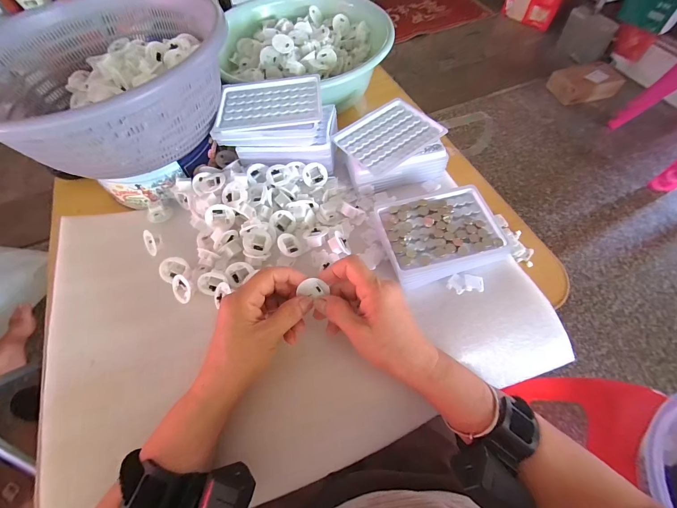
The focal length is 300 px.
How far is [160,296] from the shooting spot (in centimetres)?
36.2

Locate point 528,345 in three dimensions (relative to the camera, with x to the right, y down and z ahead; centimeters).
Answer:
(20.4, 9.8, 32.5)

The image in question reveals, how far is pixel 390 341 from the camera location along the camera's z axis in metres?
0.261

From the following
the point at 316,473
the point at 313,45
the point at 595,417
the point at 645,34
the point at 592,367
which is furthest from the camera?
the point at 645,34

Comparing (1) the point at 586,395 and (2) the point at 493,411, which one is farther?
(1) the point at 586,395

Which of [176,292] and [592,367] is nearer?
[176,292]

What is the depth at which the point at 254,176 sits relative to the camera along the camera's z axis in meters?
0.402

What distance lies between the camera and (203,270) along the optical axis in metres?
0.366

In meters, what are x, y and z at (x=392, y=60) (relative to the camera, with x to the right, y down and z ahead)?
(0.275, -0.982, 1.536)

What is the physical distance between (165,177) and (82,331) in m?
0.202

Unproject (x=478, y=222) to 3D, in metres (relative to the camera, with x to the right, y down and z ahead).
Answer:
(0.158, -0.036, 0.342)

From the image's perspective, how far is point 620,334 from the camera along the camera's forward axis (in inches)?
40.85

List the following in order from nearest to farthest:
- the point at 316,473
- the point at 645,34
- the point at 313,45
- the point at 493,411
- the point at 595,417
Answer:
the point at 493,411 < the point at 316,473 < the point at 313,45 < the point at 595,417 < the point at 645,34

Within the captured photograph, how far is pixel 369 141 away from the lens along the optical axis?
16.07 inches

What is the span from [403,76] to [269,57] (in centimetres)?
131.2

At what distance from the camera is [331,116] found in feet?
1.419

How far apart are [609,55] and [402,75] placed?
4.055 ft

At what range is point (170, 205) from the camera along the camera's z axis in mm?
428

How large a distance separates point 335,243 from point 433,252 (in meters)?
0.113

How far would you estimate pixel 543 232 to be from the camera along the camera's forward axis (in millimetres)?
1213

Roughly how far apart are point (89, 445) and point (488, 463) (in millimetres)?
350

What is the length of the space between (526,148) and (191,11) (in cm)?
161.1
